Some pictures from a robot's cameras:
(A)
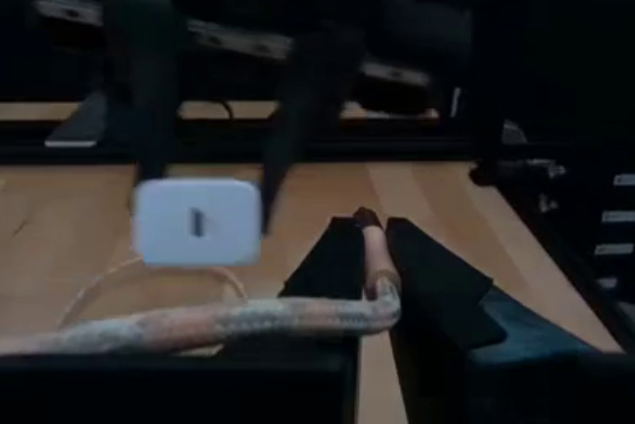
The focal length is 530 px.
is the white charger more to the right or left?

left

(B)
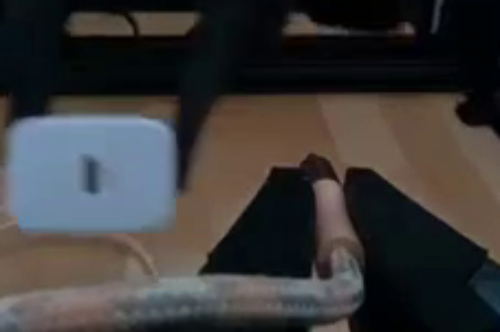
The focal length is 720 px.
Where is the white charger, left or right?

left

